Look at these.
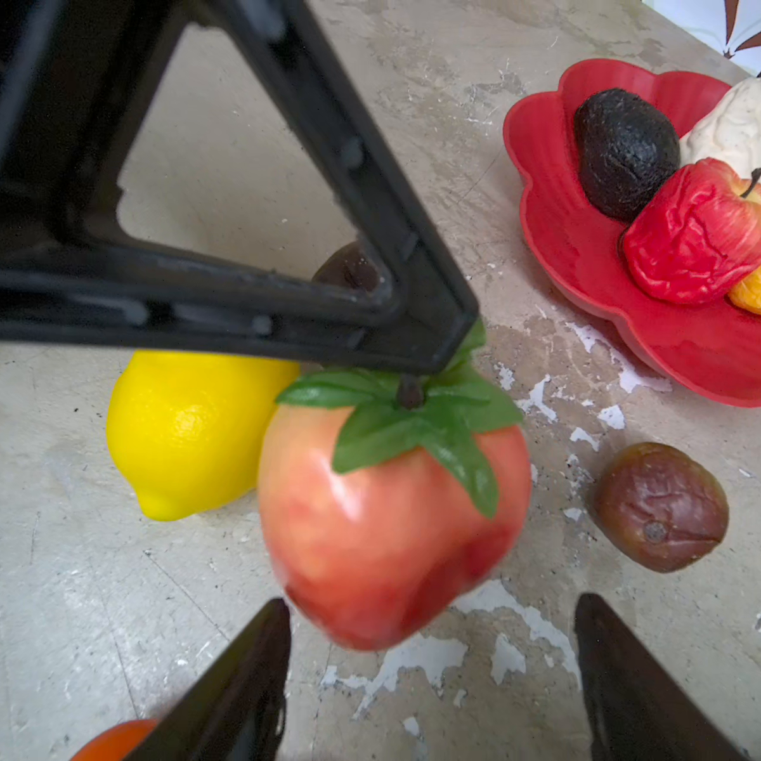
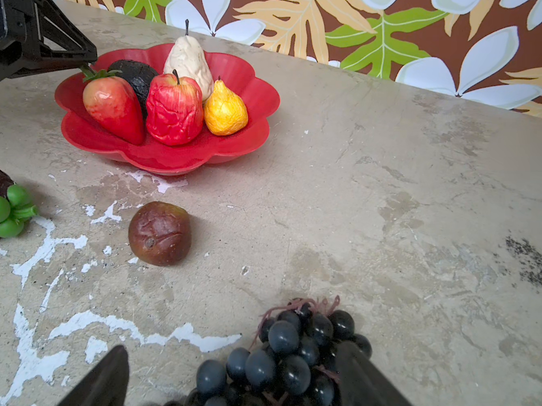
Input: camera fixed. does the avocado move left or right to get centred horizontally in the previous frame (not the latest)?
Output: Left.
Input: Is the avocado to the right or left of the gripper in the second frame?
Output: Left.
